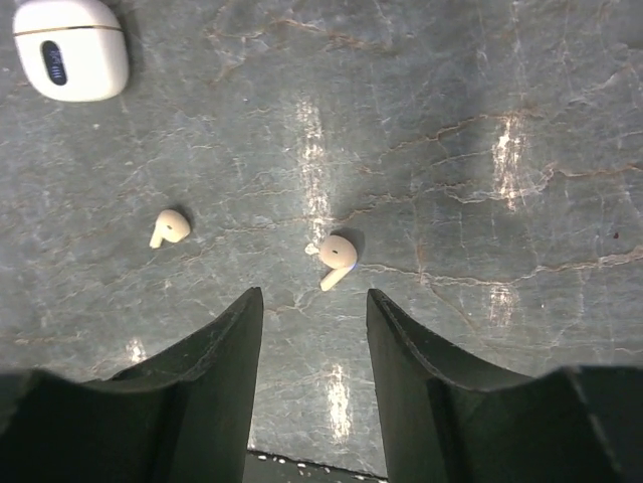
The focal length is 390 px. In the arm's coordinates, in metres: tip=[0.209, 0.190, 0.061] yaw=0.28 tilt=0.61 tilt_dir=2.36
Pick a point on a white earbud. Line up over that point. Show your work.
White earbud: at (338, 252)
Spot straight below the gripper: (341, 260)
Gap right in the image ≈ -0.002 m
Gap up in the image ≈ 0.004 m
Image right, in the arm's axes = (cos(yaw), sin(yaw)) = (cos(0.28), sin(0.28)) = (0.961, 0.276)
Image up, in the arm's axes = (-sin(yaw), cos(yaw)) = (-0.276, 0.961)
Move = gap right · image right + gap up · image up = -0.002 · (0.961, 0.276) + 0.004 · (-0.276, 0.961) = (-0.003, 0.003) m
Goal = tip + move = (0.209, 0.190) + (-0.003, 0.003) = (0.206, 0.193) m
Distance to move = √((-0.003)² + 0.003²) = 0.004 m
Lined up to begin with (within 0.02 m)? 0.004 < 0.02, so yes
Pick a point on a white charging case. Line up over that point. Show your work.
White charging case: at (70, 40)
Spot straight below the gripper: (341, 260)
Gap right in the image ≈ -0.122 m
Gap up in the image ≈ 0.096 m
Image right, in the arm's axes = (cos(yaw), sin(yaw)) = (cos(0.28), sin(0.28)) = (0.961, 0.276)
Image up, in the arm's axes = (-sin(yaw), cos(yaw)) = (-0.276, 0.961)
Move = gap right · image right + gap up · image up = -0.122 · (0.961, 0.276) + 0.096 · (-0.276, 0.961) = (-0.144, 0.059) m
Goal = tip + move = (0.209, 0.190) + (-0.144, 0.059) = (0.065, 0.249) m
Distance to move = √((-0.144)² + 0.059²) = 0.156 m
Lined up to begin with (within 0.02 m)? 0.156 ≥ 0.02, so no
